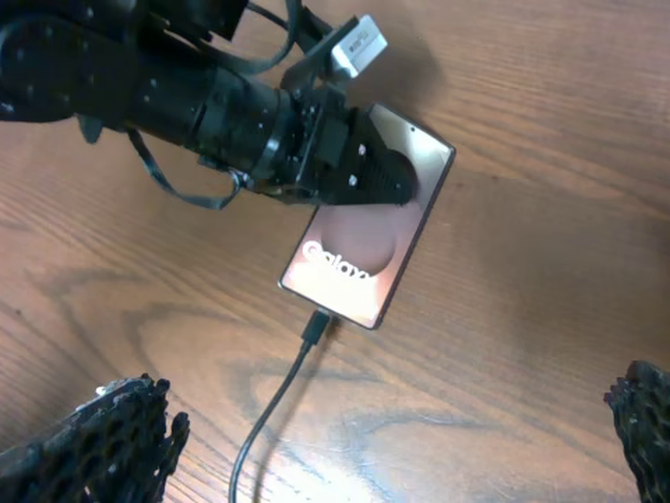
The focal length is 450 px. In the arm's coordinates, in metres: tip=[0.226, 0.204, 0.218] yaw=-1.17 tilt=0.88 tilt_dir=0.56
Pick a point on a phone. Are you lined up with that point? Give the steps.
Phone: pixel (348, 263)
Going straight down, the gripper lands at: (445, 446)
Gap right in the picture ≈ -0.064 m
Gap up in the picture ≈ 0.127 m
Picture right, in the arm's axes = (cos(yaw), sin(yaw)) = (cos(-1.17), sin(-1.17)) = (0.390, -0.921)
Picture up, in the arm's axes = (-sin(yaw), cos(yaw)) = (0.921, 0.390)
Move = gap right × picture right + gap up × picture up = -0.064 × (0.390, -0.921) + 0.127 × (0.921, 0.390) = (0.092, 0.108) m
New position = tip + move = (0.226, 0.204) + (0.092, 0.108) = (0.318, 0.312) m
Distance to move = √(0.092² + 0.108²) = 0.142 m
Lined up (within 0.02 m)? 0.142 ≥ 0.02, so no
